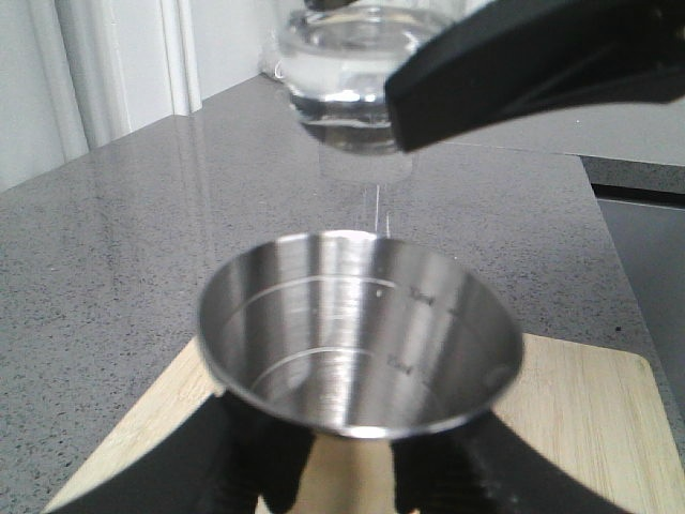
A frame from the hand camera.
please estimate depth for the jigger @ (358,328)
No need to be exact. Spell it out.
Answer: one hundred one millimetres
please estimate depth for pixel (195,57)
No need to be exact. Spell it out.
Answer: eight hundred seventy-nine millimetres
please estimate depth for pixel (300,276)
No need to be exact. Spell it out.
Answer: ninety-five millimetres
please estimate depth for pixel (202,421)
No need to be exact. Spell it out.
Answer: eighty-two millimetres
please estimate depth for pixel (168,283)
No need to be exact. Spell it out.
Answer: four hundred twenty-eight millimetres
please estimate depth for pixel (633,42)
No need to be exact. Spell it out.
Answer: one hundred eleven millimetres
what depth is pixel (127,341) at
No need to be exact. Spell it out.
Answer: three hundred sixty-three millimetres
